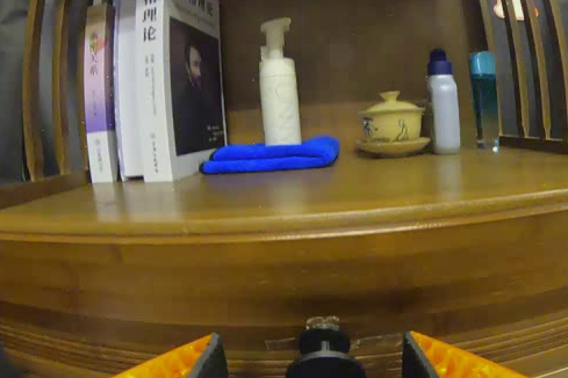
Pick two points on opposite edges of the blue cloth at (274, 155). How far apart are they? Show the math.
Real size ≈ 13.7 cm
Edge pixels: (204, 163), (338, 149)
Apparent size = √((338 - 204)² + (163 - 149)²) = 135 px
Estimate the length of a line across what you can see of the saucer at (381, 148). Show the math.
Real size ≈ 7.7 cm
Edge pixels: (358, 149), (426, 145)
Apparent size = √((426 - 358)² + (149 - 145)²) = 68 px
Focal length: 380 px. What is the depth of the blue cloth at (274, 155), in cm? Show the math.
Distance from the camera = focal length · real size / apparent size = 380 · 13.7 / 135 = 38.6 cm
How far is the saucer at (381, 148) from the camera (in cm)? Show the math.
Distance from the camera = focal length · real size / apparent size = 380 · 7.7 / 68 = 43.0 cm
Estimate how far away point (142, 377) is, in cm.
10.5
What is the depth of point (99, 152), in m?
0.369
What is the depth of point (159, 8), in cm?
33.2
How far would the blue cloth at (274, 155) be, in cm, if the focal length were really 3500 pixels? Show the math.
Distance from the camera = focal length · real size / apparent size = 3500 · 13.7 / 135 = 355.2 cm
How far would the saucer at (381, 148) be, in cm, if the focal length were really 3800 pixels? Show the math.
Distance from the camera = focal length · real size / apparent size = 3800 · 7.7 / 68 = 430.3 cm
